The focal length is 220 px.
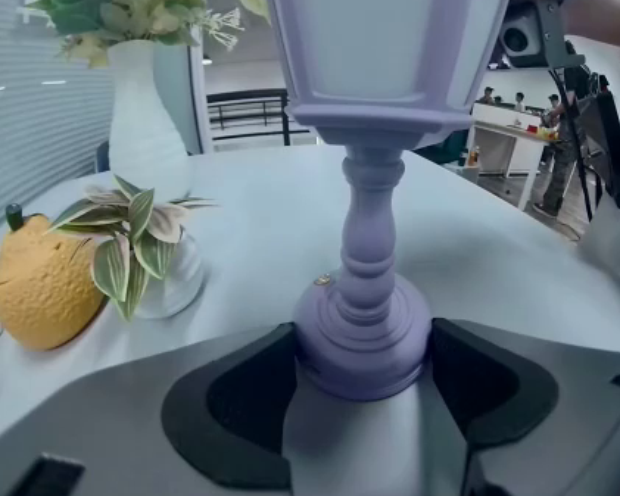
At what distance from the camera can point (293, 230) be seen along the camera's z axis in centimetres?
21.5

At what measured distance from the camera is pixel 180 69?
136.0 centimetres

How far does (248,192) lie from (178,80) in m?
1.904

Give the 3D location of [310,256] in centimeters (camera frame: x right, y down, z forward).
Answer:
(0.0, 0.7, 18.1)

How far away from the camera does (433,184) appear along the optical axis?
28.3cm

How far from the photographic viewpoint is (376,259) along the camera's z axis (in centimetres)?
7.8

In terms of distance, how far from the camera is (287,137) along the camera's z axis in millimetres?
2059

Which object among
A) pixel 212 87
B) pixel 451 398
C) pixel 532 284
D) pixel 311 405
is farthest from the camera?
pixel 212 87

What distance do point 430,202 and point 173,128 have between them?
34.6cm

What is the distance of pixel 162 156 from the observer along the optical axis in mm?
241

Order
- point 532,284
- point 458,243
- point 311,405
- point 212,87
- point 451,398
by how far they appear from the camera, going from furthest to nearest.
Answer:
1. point 212,87
2. point 458,243
3. point 532,284
4. point 311,405
5. point 451,398

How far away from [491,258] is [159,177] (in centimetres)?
36.1

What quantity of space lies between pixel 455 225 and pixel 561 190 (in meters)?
2.799

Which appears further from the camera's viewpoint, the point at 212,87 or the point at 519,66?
the point at 212,87

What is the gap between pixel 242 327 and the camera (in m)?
0.134

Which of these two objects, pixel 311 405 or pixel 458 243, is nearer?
pixel 311 405

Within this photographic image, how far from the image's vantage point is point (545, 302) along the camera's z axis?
0.104 m

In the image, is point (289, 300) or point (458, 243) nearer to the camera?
point (289, 300)

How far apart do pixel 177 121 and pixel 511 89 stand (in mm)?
4782

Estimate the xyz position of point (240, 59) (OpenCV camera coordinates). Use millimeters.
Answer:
(-1078, -2449, 2385)

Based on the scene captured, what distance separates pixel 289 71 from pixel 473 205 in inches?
11.00

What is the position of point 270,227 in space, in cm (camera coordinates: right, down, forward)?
(-3.9, -2.0, 22.3)

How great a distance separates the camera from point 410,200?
0.807 ft
